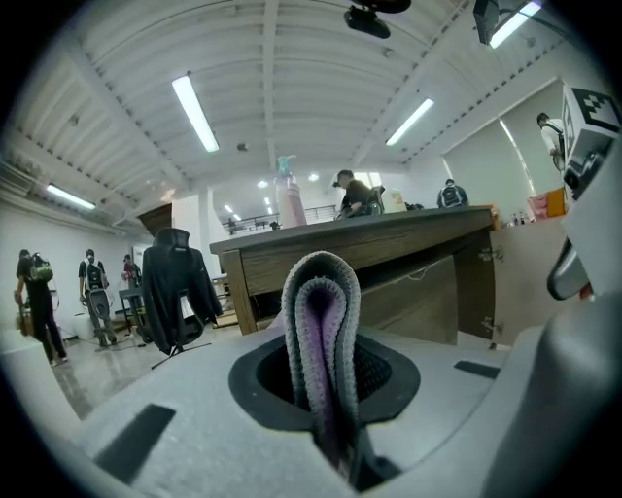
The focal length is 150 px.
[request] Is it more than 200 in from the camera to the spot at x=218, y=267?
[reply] No.
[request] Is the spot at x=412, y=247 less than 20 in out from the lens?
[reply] Yes.
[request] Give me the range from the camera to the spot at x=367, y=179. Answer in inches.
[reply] 167.0 in.
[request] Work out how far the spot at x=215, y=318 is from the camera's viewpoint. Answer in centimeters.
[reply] 107.3 cm.
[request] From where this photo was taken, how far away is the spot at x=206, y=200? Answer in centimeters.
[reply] 251.0 cm.
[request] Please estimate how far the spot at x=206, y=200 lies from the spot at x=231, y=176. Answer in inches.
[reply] 28.6 in.
